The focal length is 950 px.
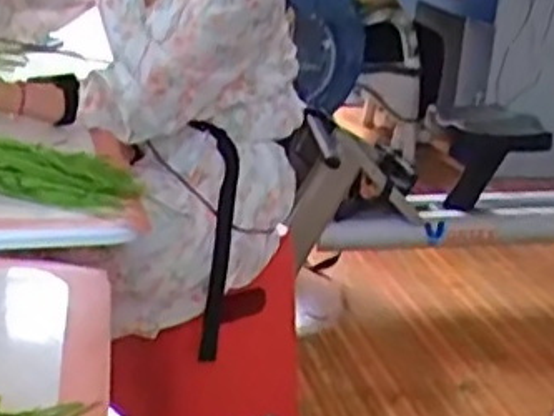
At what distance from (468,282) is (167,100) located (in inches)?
67.50

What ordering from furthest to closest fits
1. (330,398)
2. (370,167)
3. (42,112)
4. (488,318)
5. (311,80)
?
(311,80) > (488,318) > (370,167) > (330,398) > (42,112)

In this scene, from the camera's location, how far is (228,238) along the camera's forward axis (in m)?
1.526

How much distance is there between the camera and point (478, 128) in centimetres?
267.1

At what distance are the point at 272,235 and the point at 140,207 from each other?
23.22 inches

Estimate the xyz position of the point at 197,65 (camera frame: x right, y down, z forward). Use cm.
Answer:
(-11.4, -20.3, 135.2)

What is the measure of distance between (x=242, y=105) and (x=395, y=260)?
4.363ft

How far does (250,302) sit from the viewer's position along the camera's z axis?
5.466ft

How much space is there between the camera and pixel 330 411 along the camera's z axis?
80.35 inches

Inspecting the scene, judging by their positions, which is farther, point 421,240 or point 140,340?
point 421,240

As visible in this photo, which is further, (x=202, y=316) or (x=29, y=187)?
(x=202, y=316)

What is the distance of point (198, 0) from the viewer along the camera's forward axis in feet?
4.419

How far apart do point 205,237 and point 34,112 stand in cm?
33.4

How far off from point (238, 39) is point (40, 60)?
581 millimetres

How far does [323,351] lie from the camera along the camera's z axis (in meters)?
2.348

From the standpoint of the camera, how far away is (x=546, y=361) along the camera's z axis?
7.845 ft

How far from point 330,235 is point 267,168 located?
961 mm

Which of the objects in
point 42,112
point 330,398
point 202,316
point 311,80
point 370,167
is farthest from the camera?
point 311,80

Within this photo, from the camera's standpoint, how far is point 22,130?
4.492 ft

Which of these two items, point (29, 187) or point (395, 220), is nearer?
point (29, 187)

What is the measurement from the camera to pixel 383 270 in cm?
274.8

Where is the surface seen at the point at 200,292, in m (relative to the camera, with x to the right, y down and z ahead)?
(-0.124, 0.136, 1.528)

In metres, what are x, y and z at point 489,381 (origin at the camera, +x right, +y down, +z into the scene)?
(0.510, 0.417, 2.303)
